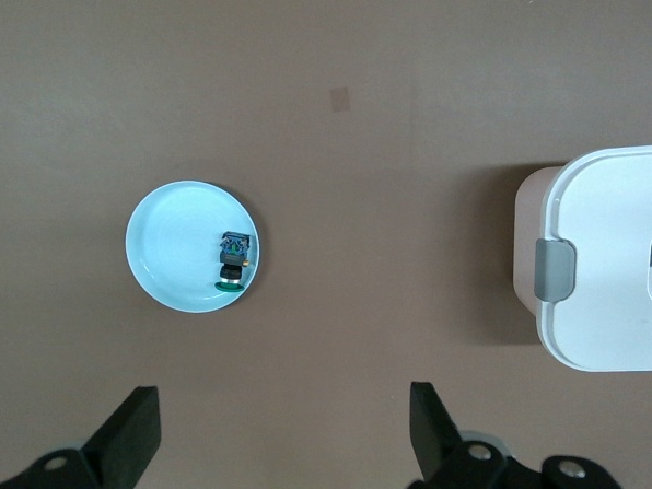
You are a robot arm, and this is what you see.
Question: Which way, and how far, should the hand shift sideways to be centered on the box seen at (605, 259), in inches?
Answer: right: 12.0

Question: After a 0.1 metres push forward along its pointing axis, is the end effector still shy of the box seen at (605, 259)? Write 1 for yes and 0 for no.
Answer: 1

